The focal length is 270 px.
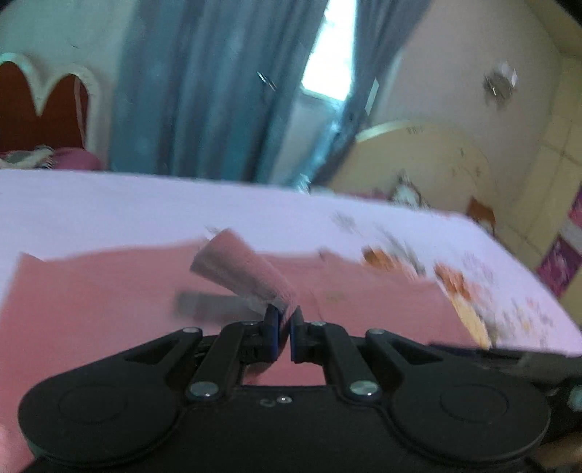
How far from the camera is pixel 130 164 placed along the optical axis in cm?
109.1

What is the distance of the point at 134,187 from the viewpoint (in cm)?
39.3

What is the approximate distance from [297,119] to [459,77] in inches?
45.97

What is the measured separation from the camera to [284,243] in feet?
1.231

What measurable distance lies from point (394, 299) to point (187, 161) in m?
1.151

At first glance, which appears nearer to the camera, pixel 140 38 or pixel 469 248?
pixel 469 248

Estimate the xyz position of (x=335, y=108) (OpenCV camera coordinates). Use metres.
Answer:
(0.266, -0.724, 1.271)

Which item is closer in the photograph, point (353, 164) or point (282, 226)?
point (282, 226)

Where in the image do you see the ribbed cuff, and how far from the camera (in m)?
[240,269], 0.156 m

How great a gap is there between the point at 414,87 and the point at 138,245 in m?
1.630

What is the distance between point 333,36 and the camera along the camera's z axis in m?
1.014

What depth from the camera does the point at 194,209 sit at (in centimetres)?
39.0

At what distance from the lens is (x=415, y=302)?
0.337 m

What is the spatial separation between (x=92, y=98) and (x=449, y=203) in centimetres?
230.7

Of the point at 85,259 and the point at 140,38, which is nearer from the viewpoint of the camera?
the point at 85,259

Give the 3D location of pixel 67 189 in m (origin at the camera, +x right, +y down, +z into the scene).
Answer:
(-0.362, -0.096, 0.334)

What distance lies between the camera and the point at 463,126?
143.2 centimetres

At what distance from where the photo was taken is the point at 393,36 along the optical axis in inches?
39.70
